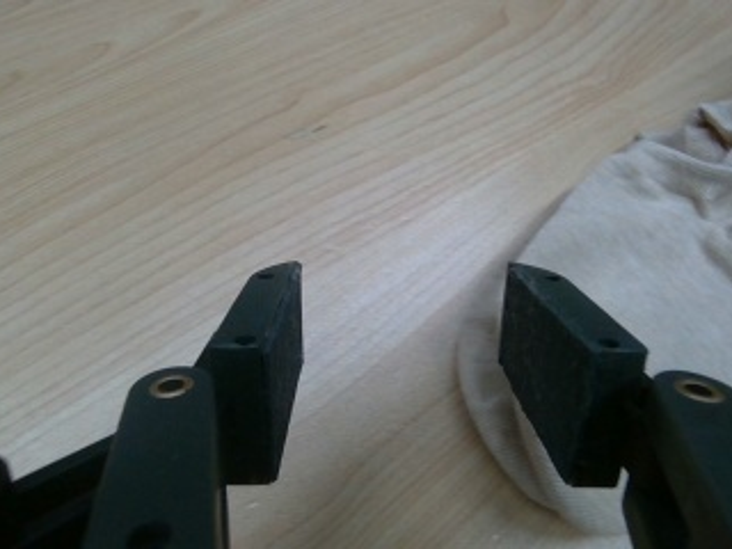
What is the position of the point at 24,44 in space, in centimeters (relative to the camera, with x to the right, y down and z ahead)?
(-16.7, -11.2, 23.5)

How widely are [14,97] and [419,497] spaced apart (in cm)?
23.3

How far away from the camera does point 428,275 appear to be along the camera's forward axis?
168 mm

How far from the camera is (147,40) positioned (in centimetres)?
24.0

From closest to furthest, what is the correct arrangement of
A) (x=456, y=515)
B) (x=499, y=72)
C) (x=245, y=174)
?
(x=456, y=515)
(x=245, y=174)
(x=499, y=72)

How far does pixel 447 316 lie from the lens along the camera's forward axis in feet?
0.53

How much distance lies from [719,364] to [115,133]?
225mm

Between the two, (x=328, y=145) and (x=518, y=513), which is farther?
(x=328, y=145)

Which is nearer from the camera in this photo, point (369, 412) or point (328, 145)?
point (369, 412)

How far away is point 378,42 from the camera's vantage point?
0.802ft

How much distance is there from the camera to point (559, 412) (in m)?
0.08

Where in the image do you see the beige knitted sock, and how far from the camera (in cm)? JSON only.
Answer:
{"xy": [696, 275], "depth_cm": 15.5}

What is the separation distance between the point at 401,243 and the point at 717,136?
13.7cm

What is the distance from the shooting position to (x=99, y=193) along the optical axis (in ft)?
0.60

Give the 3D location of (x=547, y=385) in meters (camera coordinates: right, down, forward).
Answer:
(0.031, 0.019, 0.085)

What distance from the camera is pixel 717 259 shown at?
0.16 metres

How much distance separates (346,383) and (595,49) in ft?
0.70

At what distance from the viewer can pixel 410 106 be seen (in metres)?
0.22
